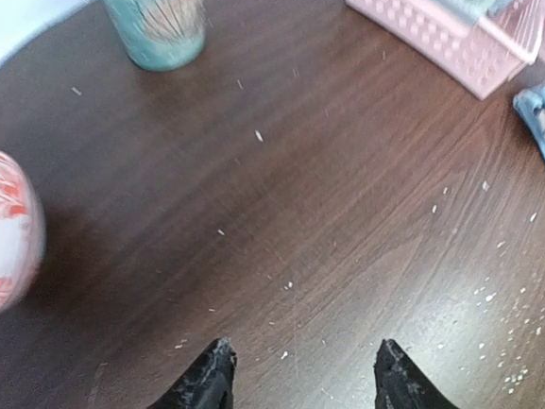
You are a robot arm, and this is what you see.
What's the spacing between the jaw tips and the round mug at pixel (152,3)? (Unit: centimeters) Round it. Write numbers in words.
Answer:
Twenty-three centimetres
